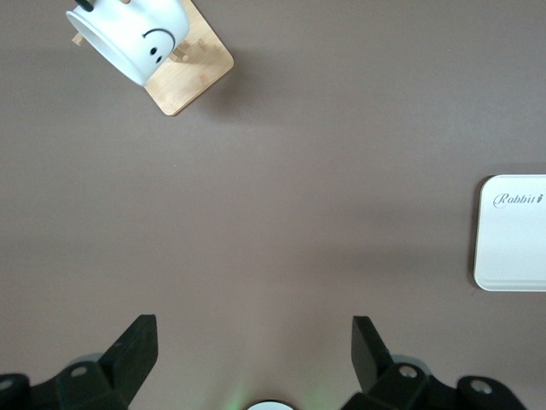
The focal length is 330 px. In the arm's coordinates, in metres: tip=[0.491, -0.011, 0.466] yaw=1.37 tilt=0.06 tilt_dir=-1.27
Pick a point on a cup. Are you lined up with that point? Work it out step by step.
Cup: at (135, 33)
Where the gripper would land: (283, 212)
Offset right in the picture: about -0.134 m
Offset up in the picture: about 0.219 m
Picture right, in the arm's axes = (cos(yaw), sin(yaw)) = (cos(1.37), sin(1.37)) = (0.199, 0.980)
Picture up, in the arm's axes = (-sin(yaw), cos(yaw)) = (-0.980, 0.199)
Move = offset right * picture right + offset up * picture up = -0.134 * (0.199, 0.980) + 0.219 * (-0.980, 0.199) = (-0.241, -0.088) m
Target = tip + move = (0.491, -0.011) + (-0.241, -0.088) = (0.250, -0.099) m
Distance to move = sqrt((-0.241)^2 + (-0.088)^2) = 0.257 m
Lined up (within 0.02 m)? 0.257 >= 0.02, so no
